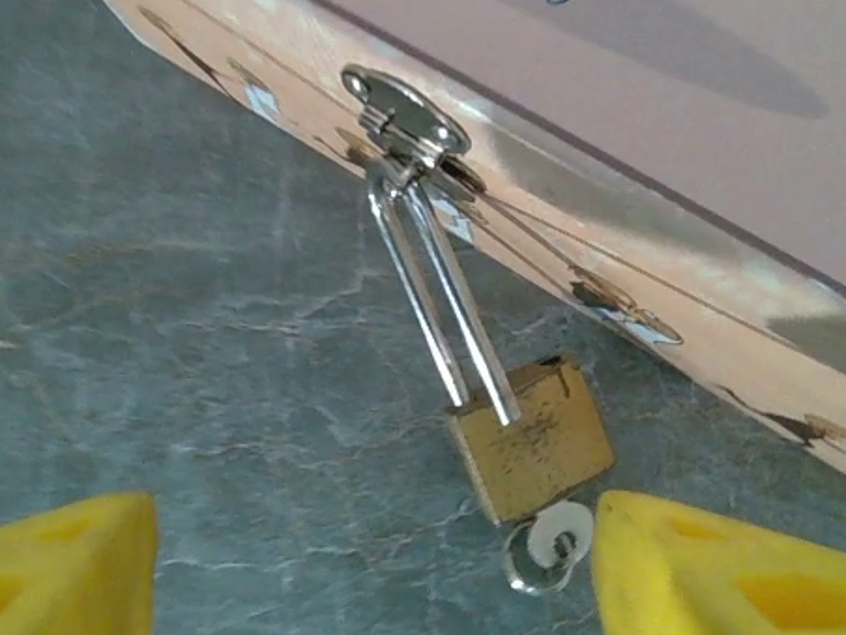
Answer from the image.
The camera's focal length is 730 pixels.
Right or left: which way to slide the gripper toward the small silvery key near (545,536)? right
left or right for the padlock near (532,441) right
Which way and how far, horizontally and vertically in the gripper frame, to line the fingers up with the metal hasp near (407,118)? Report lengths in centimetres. 0.5 to the right, 4.2 up
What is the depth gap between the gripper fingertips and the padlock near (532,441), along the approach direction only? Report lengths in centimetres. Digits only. 4.8
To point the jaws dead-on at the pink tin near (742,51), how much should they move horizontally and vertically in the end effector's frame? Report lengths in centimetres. 4.7 to the right, 5.5 up
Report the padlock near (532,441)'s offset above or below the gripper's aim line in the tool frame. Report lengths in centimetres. 2.7 down
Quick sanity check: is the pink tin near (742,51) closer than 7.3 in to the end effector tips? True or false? true
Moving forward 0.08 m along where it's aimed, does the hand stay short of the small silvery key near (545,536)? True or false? false
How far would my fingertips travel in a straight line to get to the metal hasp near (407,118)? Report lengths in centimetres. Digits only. 5.9
